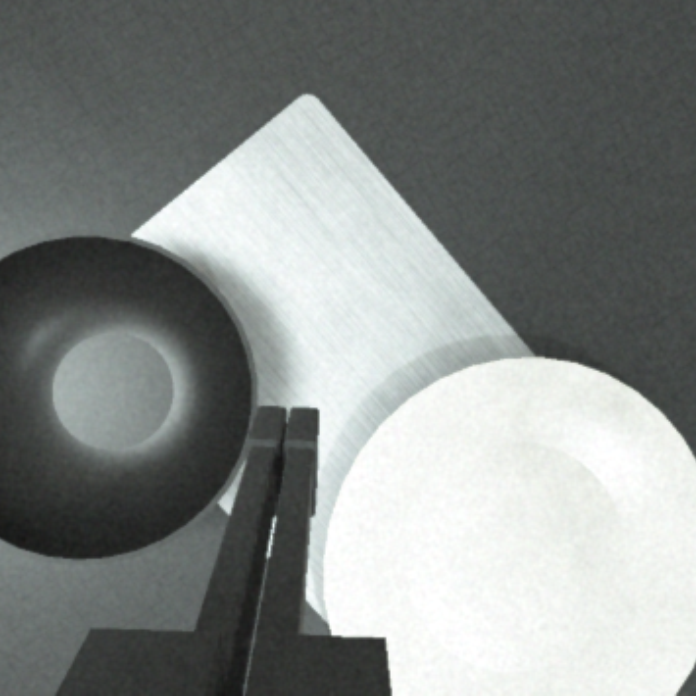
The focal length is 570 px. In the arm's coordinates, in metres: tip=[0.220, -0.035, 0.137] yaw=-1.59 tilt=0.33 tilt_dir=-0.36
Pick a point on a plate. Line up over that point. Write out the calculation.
Plate: pixel (526, 540)
Where the gripper would land: (274, 392)
Error right in the picture ≈ 0.157 m
Error up in the picture ≈ -0.086 m
Picture right, in the arm's axes = (cos(yaw), sin(yaw)) = (cos(-1.59), sin(-1.59)) = (-0.019, -1.000)
Picture up, in the arm's axes = (-sin(yaw), cos(yaw)) = (1.000, -0.019)
Move = error right × picture right + error up × picture up = 0.157 × (-0.019, -1.000) + (-0.086) × (1.000, -0.019) = (-0.089, -0.155) m
Target = tip + move = (0.220, -0.035) + (-0.089, -0.155) = (0.131, -0.190) m
Distance to move = √((-0.089)² + (-0.155)²) = 0.179 m
Lined up already (within 0.02 m)? 0.179 ≥ 0.02, so no
